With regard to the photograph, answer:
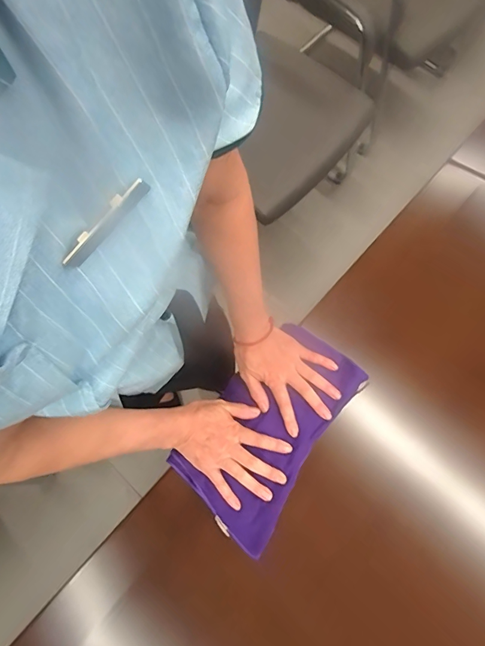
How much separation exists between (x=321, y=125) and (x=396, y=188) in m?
0.487

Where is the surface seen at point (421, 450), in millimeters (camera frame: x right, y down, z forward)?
(1036, 737, 2296)

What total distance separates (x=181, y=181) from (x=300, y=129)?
1061mm

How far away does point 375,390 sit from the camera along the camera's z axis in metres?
2.553

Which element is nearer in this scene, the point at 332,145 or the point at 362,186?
the point at 332,145

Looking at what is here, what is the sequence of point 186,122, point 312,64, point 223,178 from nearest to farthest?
point 186,122, point 223,178, point 312,64

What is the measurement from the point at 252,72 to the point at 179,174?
123 mm

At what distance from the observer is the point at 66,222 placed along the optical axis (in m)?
0.230

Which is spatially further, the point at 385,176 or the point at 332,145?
the point at 385,176

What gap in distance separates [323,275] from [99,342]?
1329 millimetres

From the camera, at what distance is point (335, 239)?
1520 millimetres

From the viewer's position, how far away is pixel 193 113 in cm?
22.3

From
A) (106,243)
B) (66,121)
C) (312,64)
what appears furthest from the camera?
(312,64)

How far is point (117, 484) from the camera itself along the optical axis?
1.285 meters

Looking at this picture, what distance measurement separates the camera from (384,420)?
2.430 meters

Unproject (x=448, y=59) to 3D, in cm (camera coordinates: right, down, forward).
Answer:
(83.4, -106.7, 160.2)

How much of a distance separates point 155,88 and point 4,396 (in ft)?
0.680

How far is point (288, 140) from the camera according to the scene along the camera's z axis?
1188 mm

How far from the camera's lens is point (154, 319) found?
1.317ft

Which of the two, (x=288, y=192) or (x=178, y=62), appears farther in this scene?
(x=288, y=192)

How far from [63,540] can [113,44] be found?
141.4cm

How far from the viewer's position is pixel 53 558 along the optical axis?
120.3cm

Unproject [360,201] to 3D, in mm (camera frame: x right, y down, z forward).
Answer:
(447, -460, 1504)
